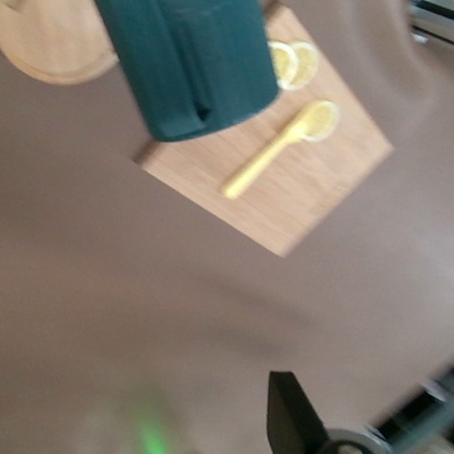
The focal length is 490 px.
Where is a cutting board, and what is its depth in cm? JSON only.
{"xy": [312, 176], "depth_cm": 70.4}
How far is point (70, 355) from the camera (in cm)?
75.2
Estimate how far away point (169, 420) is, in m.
1.005
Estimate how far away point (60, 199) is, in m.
0.572
